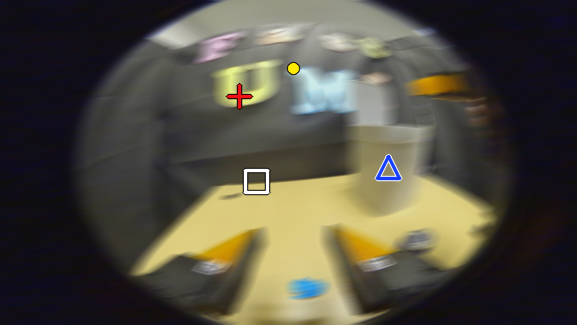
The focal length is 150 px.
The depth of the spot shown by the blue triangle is 326 millimetres.
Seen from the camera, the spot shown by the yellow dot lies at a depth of 694 millimetres.
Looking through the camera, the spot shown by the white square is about 799 millimetres away.
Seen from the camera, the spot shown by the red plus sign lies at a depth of 697 millimetres.
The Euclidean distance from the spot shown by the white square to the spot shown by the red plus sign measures 564 millimetres.
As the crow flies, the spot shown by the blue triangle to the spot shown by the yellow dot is 805 millimetres.
